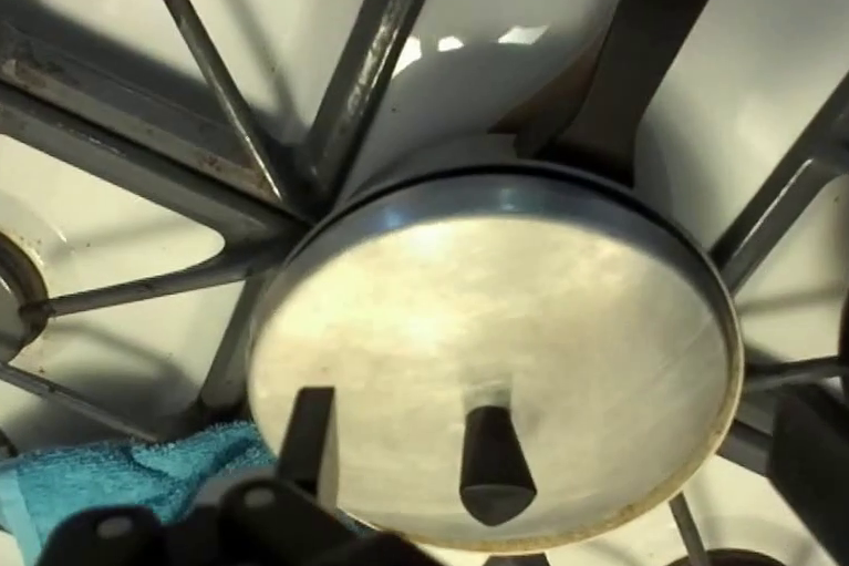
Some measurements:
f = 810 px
Q: To reach the teal cloth located at (x=33, y=487), does the black knob located at (x=496, y=482) need to go left or right, judging by the image?
A: Left
Q: which direction in depth does the black knob located at (x=496, y=482) travel to get to the teal cloth located at (x=33, y=487): farther from the camera or closer to it?
A: Farther
Q: Can you confirm whether the black knob located at (x=496, y=482) is wider than 3.5 centimeters?
A: No
